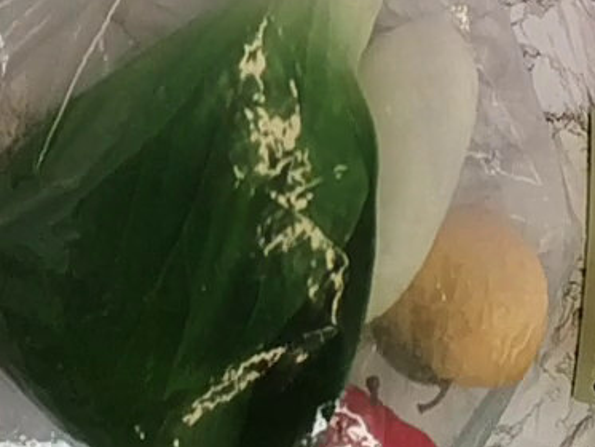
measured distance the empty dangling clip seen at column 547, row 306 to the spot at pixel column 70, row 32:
can't see any empty dangling clip
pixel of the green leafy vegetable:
column 184, row 249
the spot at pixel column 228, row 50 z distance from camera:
12.2 centimeters
